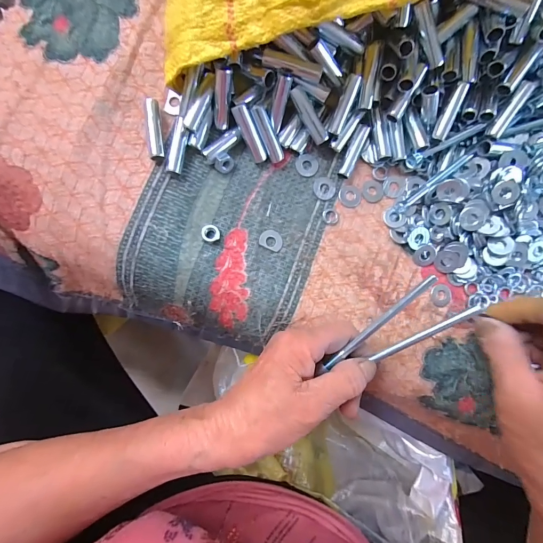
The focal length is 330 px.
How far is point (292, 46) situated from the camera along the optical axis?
233 millimetres

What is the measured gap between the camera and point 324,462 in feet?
1.608

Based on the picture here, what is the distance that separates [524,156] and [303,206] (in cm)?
17.7

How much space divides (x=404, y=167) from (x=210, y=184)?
16.0 cm

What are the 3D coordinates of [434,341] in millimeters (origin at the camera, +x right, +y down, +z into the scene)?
(132, 57, 267)

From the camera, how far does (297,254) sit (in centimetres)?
26.2

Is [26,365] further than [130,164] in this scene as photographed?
Yes

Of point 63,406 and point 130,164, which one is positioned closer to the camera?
point 130,164

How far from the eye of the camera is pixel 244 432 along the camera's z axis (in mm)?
201

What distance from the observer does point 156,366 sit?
72.8 cm

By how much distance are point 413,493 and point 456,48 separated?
0.417 metres

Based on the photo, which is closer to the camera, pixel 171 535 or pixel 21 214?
pixel 171 535

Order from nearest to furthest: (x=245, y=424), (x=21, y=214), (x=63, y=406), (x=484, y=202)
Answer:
(x=245, y=424)
(x=21, y=214)
(x=484, y=202)
(x=63, y=406)

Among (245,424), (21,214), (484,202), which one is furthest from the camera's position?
(484,202)

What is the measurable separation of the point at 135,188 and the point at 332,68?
16.8cm

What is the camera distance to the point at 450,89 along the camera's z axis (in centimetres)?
25.1

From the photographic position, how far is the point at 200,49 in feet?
0.670

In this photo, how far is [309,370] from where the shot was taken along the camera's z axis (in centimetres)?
21.8

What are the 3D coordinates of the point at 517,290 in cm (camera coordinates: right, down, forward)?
(21.1, 1.6, 28.3)

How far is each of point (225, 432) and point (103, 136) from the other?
221 mm

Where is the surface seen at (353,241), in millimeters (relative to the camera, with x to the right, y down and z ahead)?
(68, -24, 271)

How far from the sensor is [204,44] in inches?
7.99

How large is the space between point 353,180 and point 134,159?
0.173 metres
